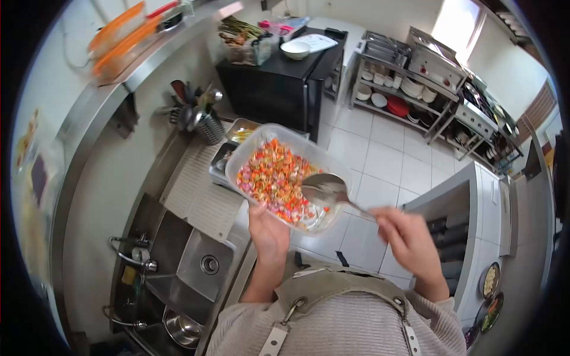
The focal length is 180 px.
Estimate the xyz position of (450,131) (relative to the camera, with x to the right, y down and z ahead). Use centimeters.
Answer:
(179.1, -49.7, 136.9)

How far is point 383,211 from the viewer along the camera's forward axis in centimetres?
21.3

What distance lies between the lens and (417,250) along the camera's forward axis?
173 millimetres

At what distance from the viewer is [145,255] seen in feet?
1.89

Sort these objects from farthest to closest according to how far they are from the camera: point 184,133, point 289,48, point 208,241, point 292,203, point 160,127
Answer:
1. point 208,241
2. point 184,133
3. point 160,127
4. point 289,48
5. point 292,203

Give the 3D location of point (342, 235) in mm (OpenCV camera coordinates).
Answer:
(421, 470, 1344)

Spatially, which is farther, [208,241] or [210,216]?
[208,241]

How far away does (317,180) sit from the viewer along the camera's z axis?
19.2cm

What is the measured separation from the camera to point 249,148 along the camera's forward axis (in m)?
0.34

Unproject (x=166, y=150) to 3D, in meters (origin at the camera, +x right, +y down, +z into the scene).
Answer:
(-0.570, -0.123, 0.704)

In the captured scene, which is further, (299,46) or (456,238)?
(456,238)

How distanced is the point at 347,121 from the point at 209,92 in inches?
58.28

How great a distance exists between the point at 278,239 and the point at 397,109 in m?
1.96

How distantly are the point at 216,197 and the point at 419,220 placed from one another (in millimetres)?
704

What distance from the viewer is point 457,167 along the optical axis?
149.8 centimetres

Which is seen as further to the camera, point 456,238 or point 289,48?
point 456,238

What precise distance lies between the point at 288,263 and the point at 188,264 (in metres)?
0.67

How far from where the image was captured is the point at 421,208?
3.683 ft

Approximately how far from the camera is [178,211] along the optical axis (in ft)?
2.22

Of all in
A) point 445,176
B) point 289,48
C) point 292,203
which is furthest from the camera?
point 445,176

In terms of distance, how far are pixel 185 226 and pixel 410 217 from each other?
3.540 ft

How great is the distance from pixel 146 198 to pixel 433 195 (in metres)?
1.73

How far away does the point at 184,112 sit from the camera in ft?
1.68
